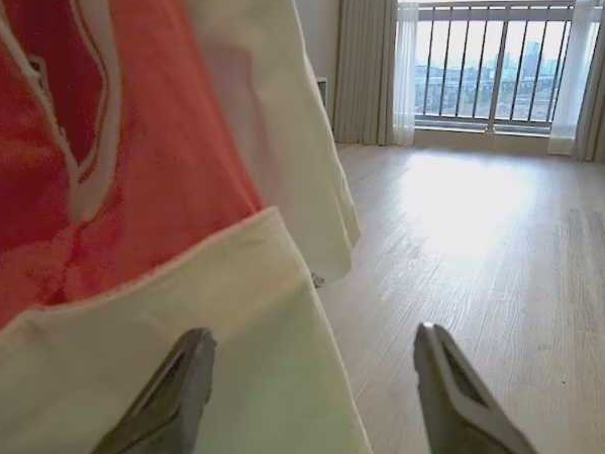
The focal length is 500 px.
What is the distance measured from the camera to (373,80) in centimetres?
359.0

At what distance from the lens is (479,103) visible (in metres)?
3.611

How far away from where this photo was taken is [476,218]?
2.026 metres

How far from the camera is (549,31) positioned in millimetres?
3329

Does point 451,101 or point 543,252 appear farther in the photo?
point 451,101

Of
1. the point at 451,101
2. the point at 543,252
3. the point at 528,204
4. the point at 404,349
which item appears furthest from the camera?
the point at 451,101

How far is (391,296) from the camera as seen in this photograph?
4.444 feet

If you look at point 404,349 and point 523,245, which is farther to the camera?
point 523,245

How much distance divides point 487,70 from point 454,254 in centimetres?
234.4

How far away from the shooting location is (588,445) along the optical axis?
818mm

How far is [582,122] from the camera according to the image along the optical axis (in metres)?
3.177

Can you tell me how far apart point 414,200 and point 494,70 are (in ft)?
5.796

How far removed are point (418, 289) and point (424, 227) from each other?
56.7 cm

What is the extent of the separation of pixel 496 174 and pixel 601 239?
106.4 centimetres

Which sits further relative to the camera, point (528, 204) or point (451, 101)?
point (451, 101)

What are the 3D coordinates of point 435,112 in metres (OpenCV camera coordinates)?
(0.981, -0.828, 3.734)

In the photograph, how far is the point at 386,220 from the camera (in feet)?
6.559

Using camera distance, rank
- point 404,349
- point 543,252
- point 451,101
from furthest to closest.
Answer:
point 451,101 → point 543,252 → point 404,349

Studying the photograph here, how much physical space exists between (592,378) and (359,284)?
62.6 cm

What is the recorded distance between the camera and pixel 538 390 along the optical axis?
962 millimetres

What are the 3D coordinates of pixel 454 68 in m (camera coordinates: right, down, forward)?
(1.069, -1.109, 3.597)

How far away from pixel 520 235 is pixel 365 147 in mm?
1845

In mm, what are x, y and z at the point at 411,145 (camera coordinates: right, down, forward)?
(788, -579, 3651)
